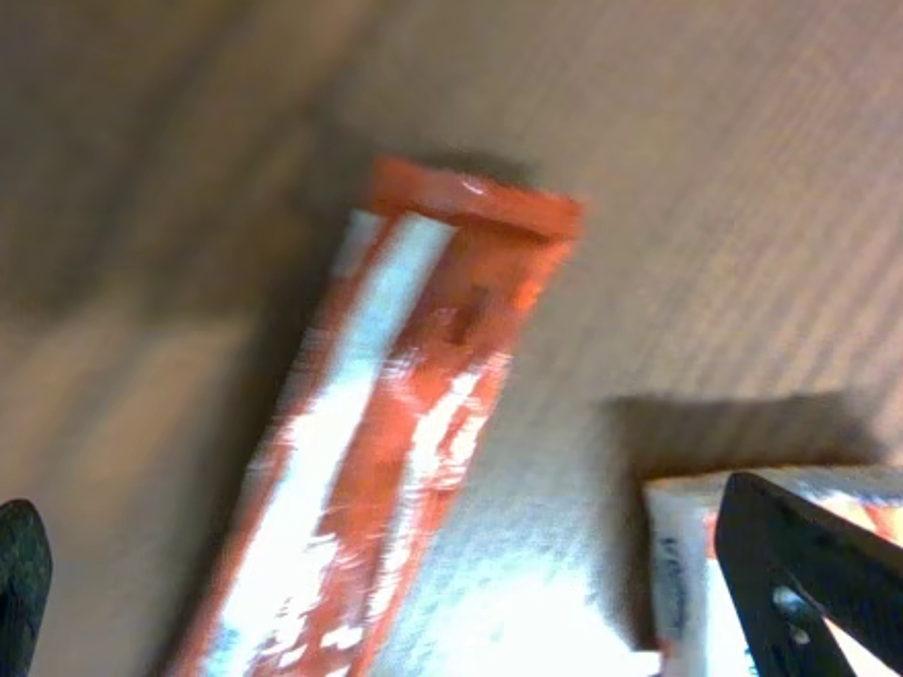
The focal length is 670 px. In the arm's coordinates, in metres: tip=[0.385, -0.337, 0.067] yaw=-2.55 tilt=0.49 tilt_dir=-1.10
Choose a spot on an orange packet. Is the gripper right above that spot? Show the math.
Orange packet: at (457, 245)
Spot straight below the gripper: (351, 473)
Gap right in the image ≈ 0.022 m
Gap up in the image ≈ 0.051 m
Image right, in the arm's axes = (cos(yaw), sin(yaw)) = (cos(-2.55), sin(-2.55)) = (-0.830, -0.558)
Image up, in the arm's axes = (-sin(yaw), cos(yaw)) = (0.558, -0.830)
Move = gap right × image right + gap up × image up = 0.022 × (-0.830, -0.558) + 0.051 × (0.558, -0.830) = (0.010, -0.055) m
Target = tip + move = (0.385, -0.337) + (0.010, -0.055) = (0.395, -0.392) m
Length of the move = √(0.010² + (-0.055)²) = 0.056 m
Lined up (within 0.02 m)? 0.056 ≥ 0.02, so no
